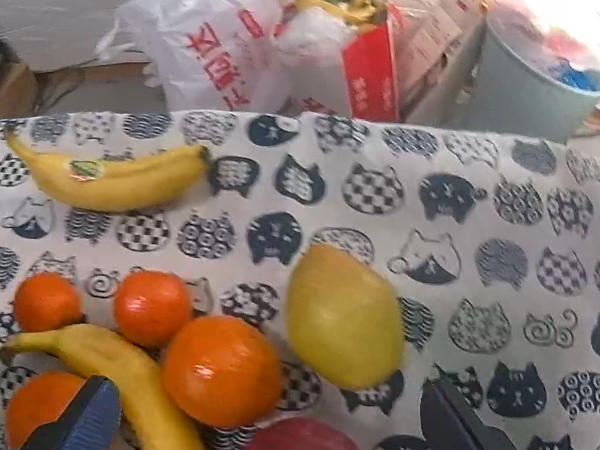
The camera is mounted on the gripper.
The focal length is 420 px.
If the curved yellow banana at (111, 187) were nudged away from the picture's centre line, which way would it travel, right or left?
left
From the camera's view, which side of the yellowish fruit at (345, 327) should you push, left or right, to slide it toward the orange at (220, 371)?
right
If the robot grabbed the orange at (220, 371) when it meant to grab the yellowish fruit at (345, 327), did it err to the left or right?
left
